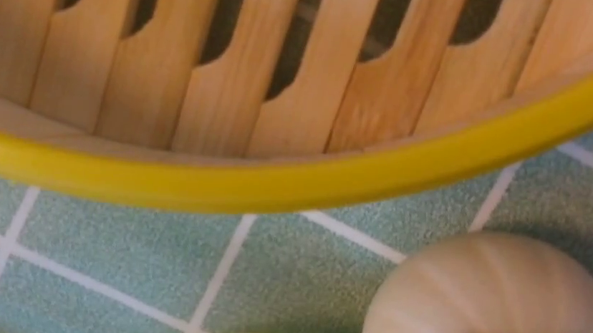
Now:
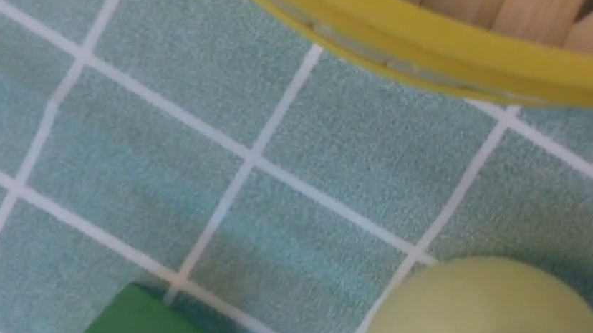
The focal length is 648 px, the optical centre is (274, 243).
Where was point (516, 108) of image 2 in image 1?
hidden
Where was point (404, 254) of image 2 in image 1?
[180, 332]
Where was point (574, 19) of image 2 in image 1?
[263, 98]
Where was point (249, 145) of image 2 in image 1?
[3, 232]
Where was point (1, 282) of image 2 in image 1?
out of view
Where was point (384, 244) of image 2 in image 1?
[157, 323]
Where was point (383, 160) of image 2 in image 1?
[142, 239]
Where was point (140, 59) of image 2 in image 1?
out of view
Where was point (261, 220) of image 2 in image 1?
[29, 307]
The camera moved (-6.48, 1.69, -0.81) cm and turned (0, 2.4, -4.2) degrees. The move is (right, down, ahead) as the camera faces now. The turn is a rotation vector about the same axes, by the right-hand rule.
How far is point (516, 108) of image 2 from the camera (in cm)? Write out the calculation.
Match in image 1: hidden, so can't triangulate
Estimated depth ≈ 15.8 cm
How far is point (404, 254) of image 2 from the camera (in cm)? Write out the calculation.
Match in image 1: (180, 332)
Lens distortion: small
With the camera's turn undone = (180, 332) rotated by (0, -2.4, 4.2) degrees = (146, 324)
Disparity in x = 146 - 404 = -258 px
Pixels from centre = 146 - 274 = -128 px
Depth = (focal length * move right - pixels from centre * move ahead) / disparity = (648 * (-6.48) - (-128) * (-0.81)) / (-258) = (-4199.04 - 103.68) / (-258) = -4302.72 / (-258) = 16.7 cm
